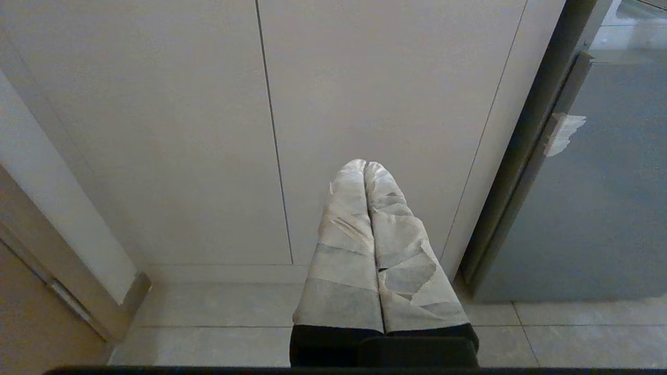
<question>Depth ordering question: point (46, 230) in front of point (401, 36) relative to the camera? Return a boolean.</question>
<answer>false</answer>
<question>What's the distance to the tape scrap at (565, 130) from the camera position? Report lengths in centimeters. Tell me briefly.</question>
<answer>Depth: 72.4 centimetres.</answer>
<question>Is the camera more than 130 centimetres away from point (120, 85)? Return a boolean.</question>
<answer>false</answer>
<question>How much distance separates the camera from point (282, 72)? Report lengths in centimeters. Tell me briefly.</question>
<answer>Approximately 69.5 centimetres.</answer>
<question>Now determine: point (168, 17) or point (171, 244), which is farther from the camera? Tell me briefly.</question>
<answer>Point (171, 244) is more distant.</answer>
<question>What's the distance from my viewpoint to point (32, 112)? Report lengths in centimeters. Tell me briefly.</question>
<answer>About 74.6 centimetres from the camera.</answer>
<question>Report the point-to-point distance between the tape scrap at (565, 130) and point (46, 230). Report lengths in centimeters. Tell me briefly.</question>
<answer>Around 119.4 centimetres, point to point.</answer>
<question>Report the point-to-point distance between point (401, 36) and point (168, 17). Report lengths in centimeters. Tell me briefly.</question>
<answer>~44.0 centimetres</answer>
